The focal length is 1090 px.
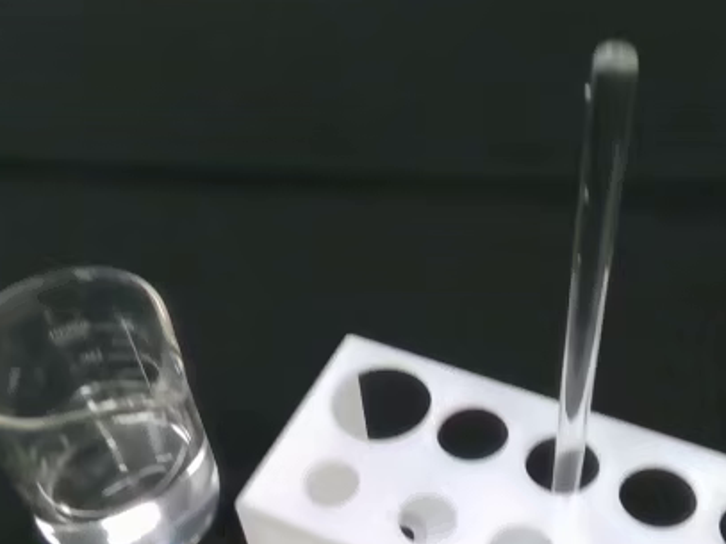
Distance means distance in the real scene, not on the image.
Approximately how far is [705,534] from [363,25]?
16.42 inches

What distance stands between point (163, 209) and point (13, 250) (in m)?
0.071

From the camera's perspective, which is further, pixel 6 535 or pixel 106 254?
pixel 106 254

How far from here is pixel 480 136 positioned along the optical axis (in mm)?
559

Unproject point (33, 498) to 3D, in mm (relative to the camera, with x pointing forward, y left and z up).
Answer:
(372, 109, -76)

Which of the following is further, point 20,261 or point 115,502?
point 20,261

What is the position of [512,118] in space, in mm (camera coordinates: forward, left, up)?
(567, -78, 81)

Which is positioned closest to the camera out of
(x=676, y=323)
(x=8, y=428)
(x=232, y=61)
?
(x=8, y=428)

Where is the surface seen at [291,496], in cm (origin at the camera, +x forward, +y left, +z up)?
(31.6, 2.1, -6.5)

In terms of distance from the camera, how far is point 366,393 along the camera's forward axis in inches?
14.32

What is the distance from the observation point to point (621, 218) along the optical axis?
0.508 m

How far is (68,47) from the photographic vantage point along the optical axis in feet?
2.124

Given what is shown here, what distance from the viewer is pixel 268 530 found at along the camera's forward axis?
1.054 feet

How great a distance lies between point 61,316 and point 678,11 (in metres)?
0.404

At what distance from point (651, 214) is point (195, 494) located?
0.249 meters

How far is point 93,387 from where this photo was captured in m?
0.413

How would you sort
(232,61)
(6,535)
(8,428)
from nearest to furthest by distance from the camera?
(8,428) < (6,535) < (232,61)

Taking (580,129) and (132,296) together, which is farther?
(580,129)

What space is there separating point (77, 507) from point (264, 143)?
0.250m

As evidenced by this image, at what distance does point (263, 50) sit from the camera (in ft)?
2.064

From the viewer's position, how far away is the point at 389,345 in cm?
46.7

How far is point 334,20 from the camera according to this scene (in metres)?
0.645

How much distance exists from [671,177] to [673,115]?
0.049 m
